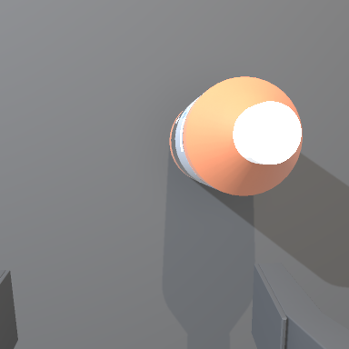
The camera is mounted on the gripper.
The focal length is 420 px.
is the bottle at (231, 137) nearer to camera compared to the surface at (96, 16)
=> Yep.
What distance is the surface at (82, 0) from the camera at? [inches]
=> 13.2
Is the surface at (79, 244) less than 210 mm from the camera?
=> Nope.
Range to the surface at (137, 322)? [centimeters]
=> 35.4
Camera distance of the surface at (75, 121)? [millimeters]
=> 340
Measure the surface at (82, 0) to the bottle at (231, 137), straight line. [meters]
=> 0.196
